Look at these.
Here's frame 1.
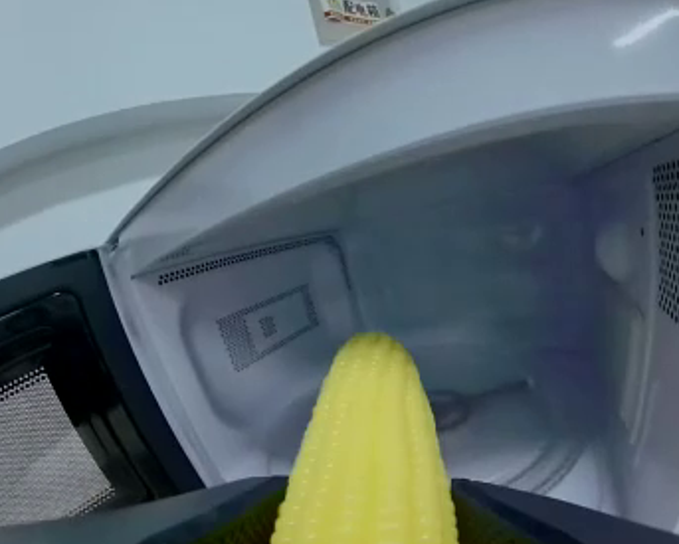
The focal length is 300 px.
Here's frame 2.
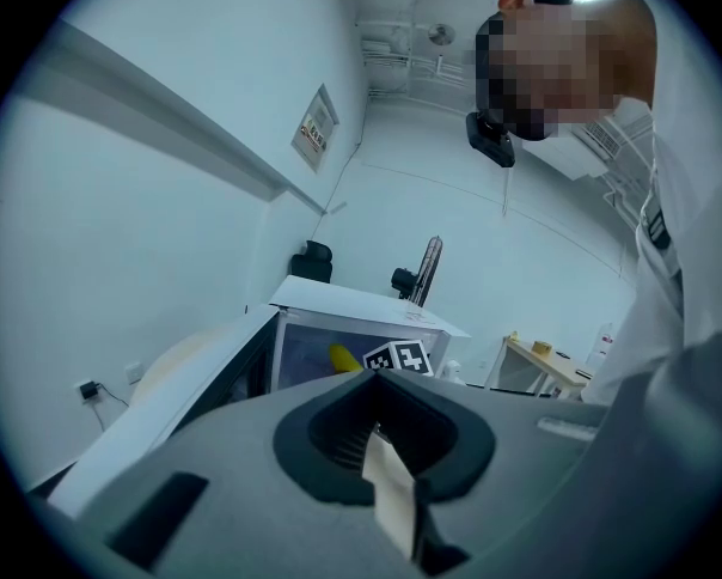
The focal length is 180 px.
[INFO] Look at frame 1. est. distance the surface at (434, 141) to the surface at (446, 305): 31.0 centimetres
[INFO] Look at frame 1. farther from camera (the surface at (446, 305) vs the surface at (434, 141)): The surface at (446, 305)
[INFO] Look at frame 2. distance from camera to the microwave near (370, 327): 32.9 centimetres
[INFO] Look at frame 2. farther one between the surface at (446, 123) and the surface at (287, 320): The surface at (446, 123)
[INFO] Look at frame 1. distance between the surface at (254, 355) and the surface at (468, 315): 25.0 centimetres
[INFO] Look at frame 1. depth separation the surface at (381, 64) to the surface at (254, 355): 22.0 centimetres
